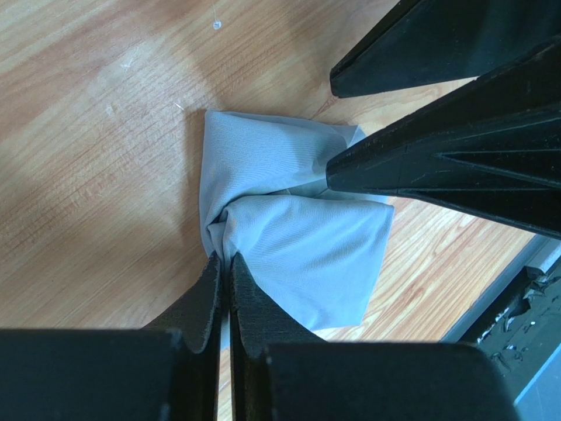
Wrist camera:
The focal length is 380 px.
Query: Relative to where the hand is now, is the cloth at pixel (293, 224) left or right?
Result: Hmm, right.
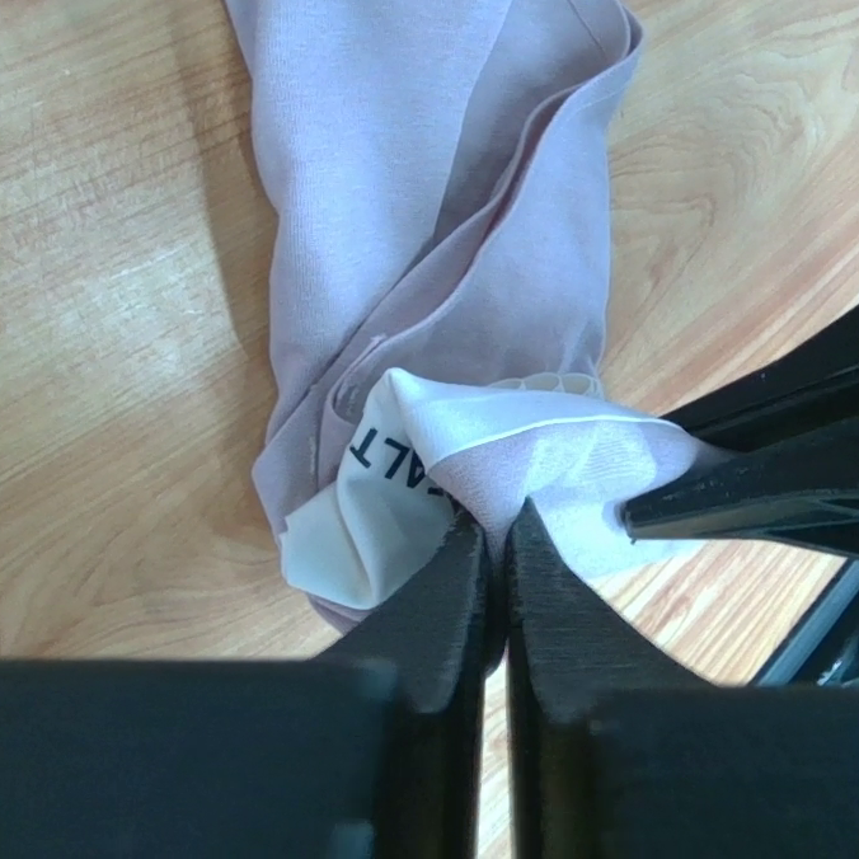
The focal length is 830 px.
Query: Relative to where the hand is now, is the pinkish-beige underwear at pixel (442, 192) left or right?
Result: Hmm, left.
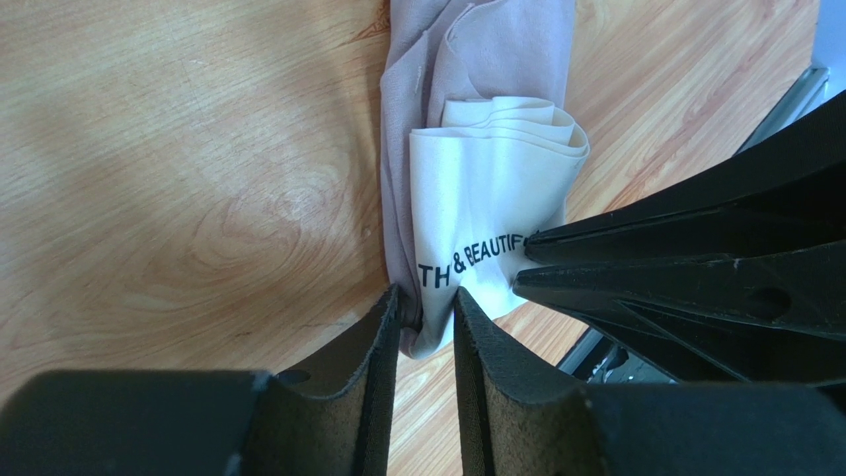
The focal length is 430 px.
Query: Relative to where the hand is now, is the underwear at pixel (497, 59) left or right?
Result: Hmm, right.
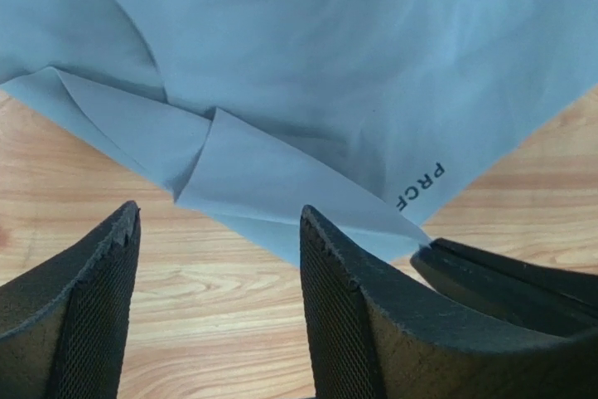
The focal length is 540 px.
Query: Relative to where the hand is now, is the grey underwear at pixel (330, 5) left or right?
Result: Hmm, right.
